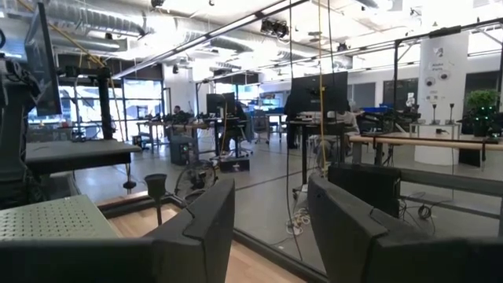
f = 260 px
the black holder at (156,179) distance (gripper tips) (mm): 281
